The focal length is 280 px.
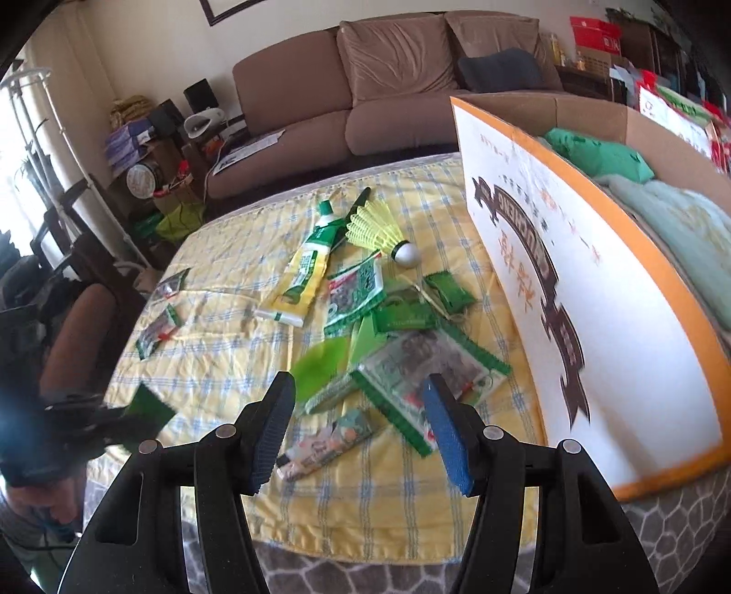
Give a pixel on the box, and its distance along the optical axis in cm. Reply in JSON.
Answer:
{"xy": [594, 297], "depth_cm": 8.6}

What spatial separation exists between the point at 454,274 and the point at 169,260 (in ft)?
4.754

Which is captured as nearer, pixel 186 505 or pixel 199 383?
pixel 186 505

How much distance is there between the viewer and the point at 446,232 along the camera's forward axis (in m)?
0.315

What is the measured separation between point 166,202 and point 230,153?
415 mm

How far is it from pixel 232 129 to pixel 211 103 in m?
0.240

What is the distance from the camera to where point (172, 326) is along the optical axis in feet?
1.103

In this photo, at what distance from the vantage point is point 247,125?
126.1cm

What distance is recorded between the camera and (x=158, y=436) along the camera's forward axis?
226mm

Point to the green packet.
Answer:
(148, 411)

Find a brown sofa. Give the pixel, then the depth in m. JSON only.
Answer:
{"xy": [365, 91], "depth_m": 1.059}

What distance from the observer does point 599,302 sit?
0.272ft

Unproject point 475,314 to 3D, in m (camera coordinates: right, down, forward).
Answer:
(0.101, 0.009, 0.231)

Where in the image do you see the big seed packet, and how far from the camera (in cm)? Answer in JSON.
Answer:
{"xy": [429, 365], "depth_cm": 18.9}

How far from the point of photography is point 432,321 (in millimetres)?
212

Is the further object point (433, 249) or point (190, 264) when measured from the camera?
point (190, 264)

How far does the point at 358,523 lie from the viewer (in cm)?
14.5

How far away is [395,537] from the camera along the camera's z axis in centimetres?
13.4

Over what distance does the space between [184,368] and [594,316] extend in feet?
1.215

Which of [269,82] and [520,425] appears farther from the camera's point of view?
[269,82]

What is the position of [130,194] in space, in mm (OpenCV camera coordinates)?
(-1414, -674, 1216)

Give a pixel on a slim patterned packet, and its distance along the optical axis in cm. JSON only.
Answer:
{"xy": [329, 441], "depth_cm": 18.6}
